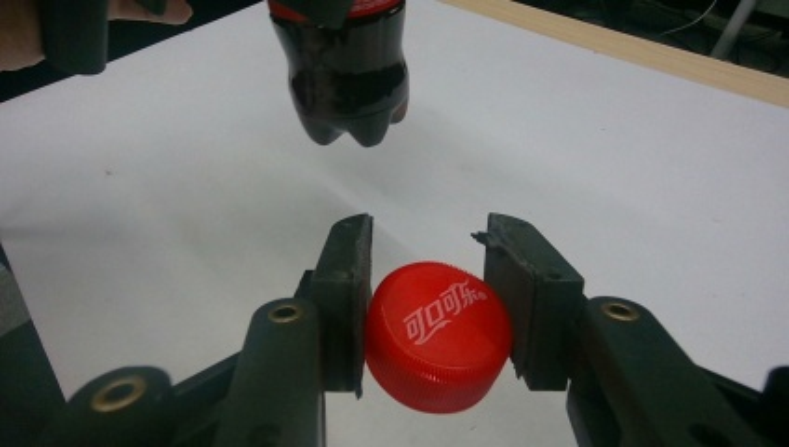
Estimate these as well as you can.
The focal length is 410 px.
> How wide does the hand have to open to take the red bottle cap?
(A) 1.1 inches
(B) 5.1 inches
(C) 11.1 inches
(D) 2.4 inches
A
> What's the depth of the red bottle cap in this frame?
(A) 2.1 inches
(B) 3.1 inches
B
